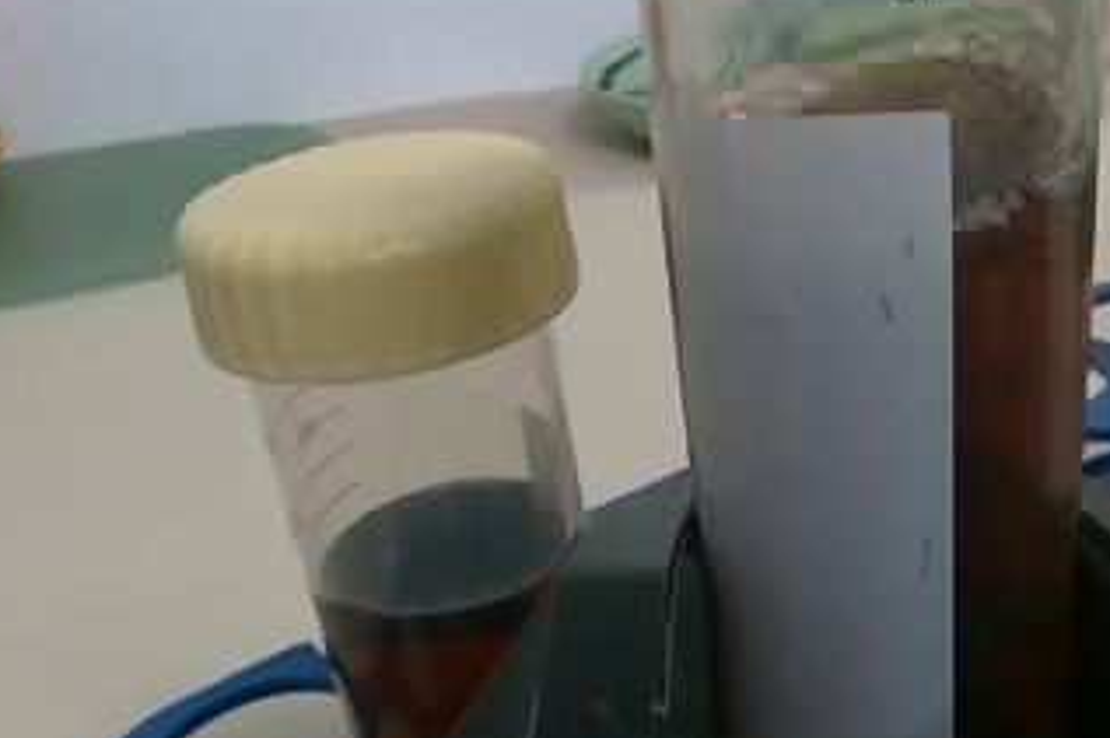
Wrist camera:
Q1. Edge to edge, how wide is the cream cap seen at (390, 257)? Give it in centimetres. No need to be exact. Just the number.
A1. 3

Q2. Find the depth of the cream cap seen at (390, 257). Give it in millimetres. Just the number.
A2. 111

